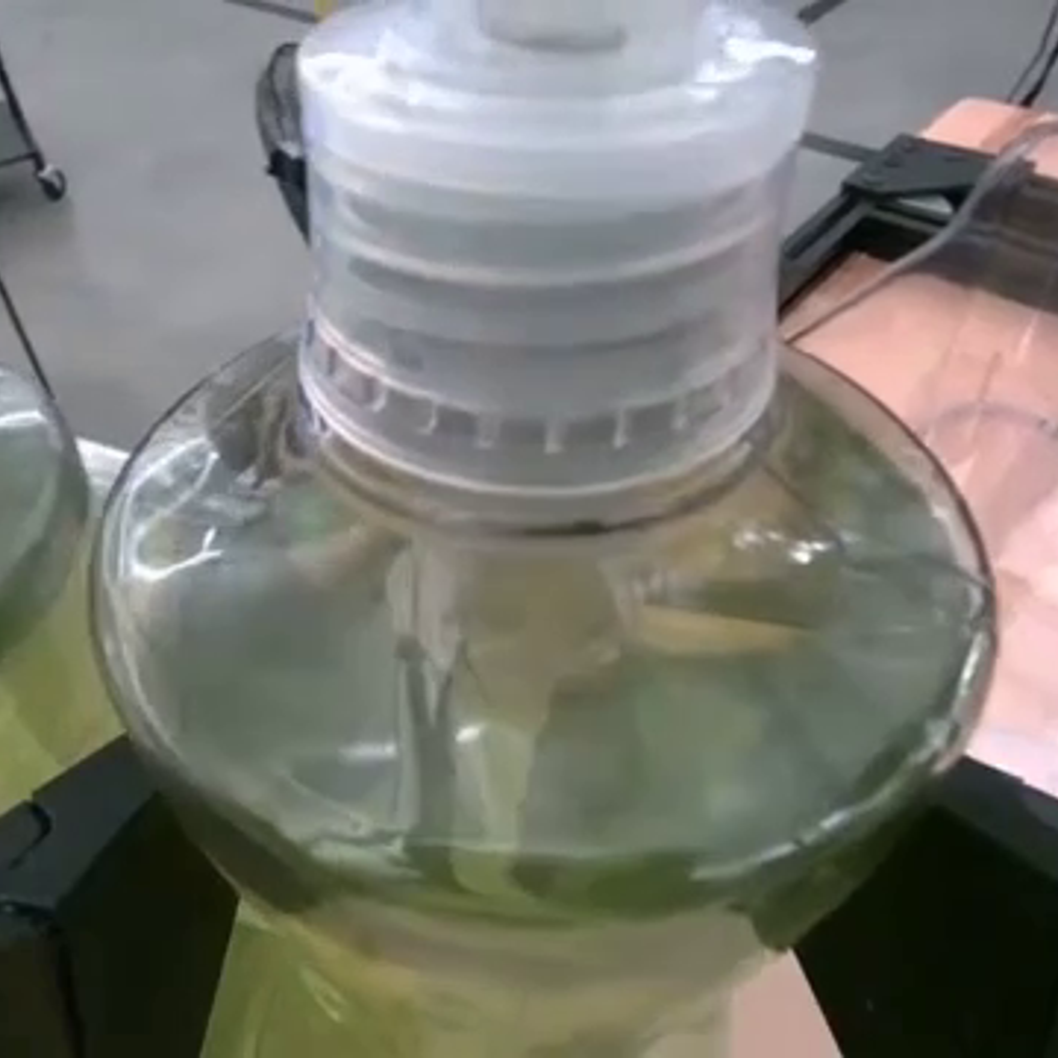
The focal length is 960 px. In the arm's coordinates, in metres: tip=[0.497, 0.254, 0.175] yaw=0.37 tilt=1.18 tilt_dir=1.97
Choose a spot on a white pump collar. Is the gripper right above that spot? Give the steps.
White pump collar: pixel (551, 330)
Spot straight below the gripper: below the picture
Offset right in the picture: about 0.005 m
Offset up in the picture: about -0.014 m (measured parallel to the ground, though from here the point appears above the landing spot)
Picture right, in the arm's axes = (cos(yaw), sin(yaw)) = (cos(0.37), sin(0.37)) = (0.932, 0.362)
Picture up, in the arm's axes = (-sin(yaw), cos(yaw)) = (-0.362, 0.932)
Move = offset right * picture right + offset up * picture up = 0.005 * (0.932, 0.362) + (-0.014) * (-0.362, 0.932) = (0.010, -0.011) m
New position = tip + move = (0.497, 0.254) + (0.010, -0.011) = (0.507, 0.243) m
Distance to move = sqrt(0.010^2 + (-0.011)^2) = 0.015 m
Lined up (within 0.02 m)? 0.015 < 0.02, so yes
